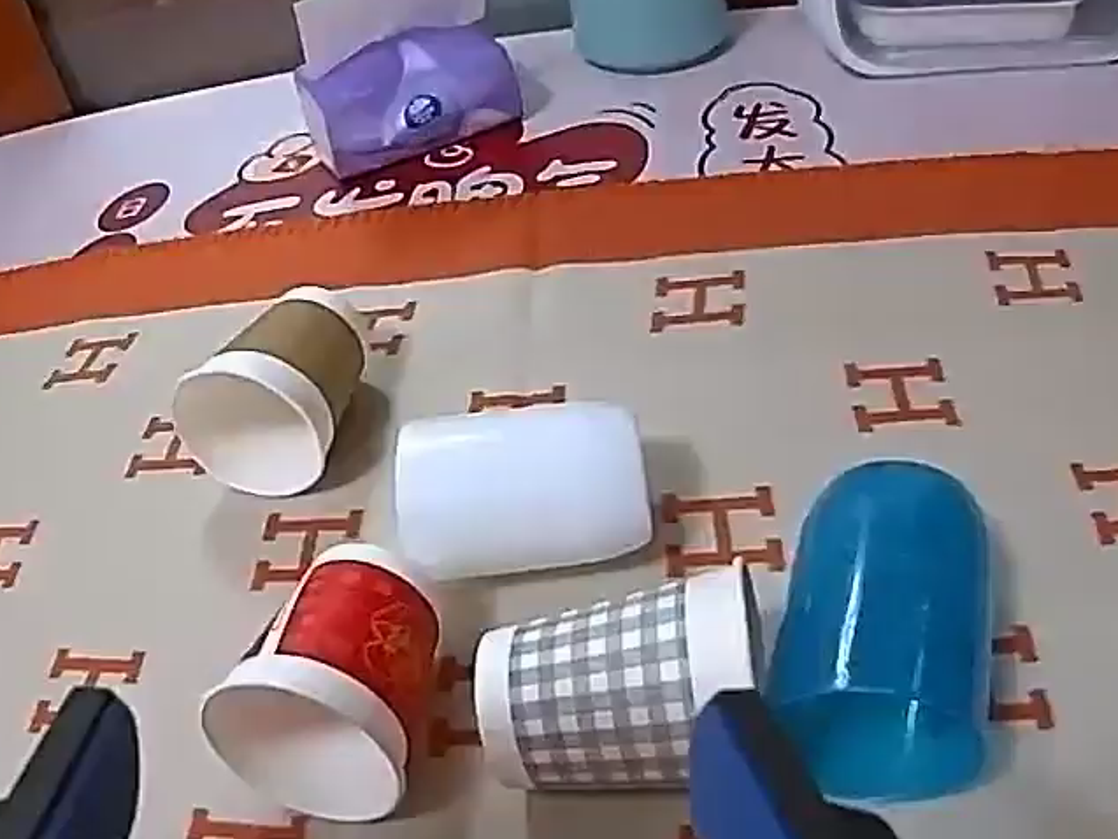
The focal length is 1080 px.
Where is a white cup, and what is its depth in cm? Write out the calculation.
Location: (520, 488)
Edge pixels: (393, 503), (645, 476)
Size in the image = sqrt((645 - 393)**2 + (503 - 476)**2) = 253 px
Actual size ~ 9.2 cm
Distance = focal length * actual size / size in the image = 1080 * 9.2 / 253 = 39.3 cm
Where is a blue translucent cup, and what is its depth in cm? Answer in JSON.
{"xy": [881, 662], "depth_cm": 28.0}
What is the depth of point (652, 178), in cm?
61.8
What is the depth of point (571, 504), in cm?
38.6
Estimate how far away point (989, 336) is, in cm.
44.7
